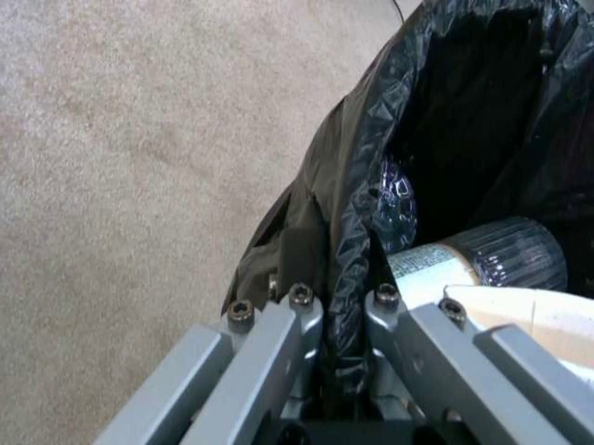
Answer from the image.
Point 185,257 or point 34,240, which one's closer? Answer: Looks like point 34,240.
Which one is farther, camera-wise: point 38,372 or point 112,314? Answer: The more distant is point 112,314.
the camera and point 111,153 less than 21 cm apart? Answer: No.
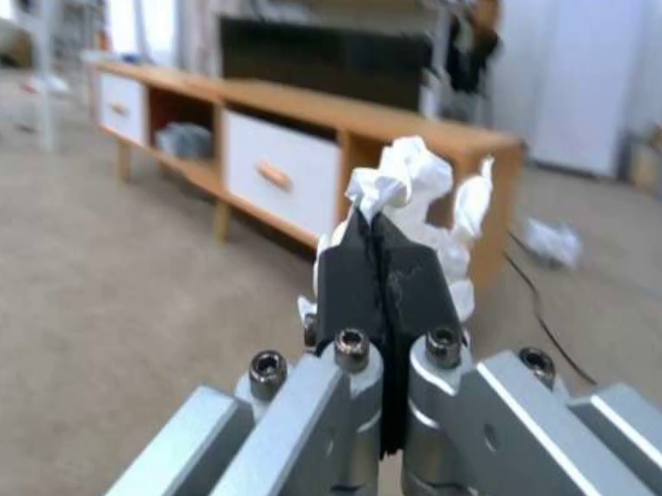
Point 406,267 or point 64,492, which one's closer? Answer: Looks like point 406,267.
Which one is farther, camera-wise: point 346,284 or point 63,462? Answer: The more distant is point 63,462.
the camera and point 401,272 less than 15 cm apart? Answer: Yes.
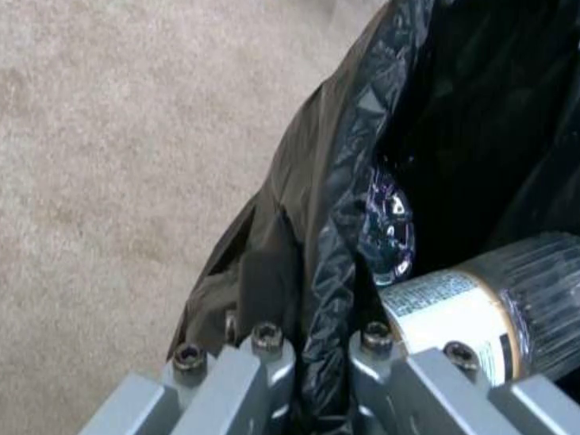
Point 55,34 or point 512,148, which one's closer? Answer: Looks like point 512,148.
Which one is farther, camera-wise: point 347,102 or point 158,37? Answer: The more distant is point 158,37.
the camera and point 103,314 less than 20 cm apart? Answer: No.
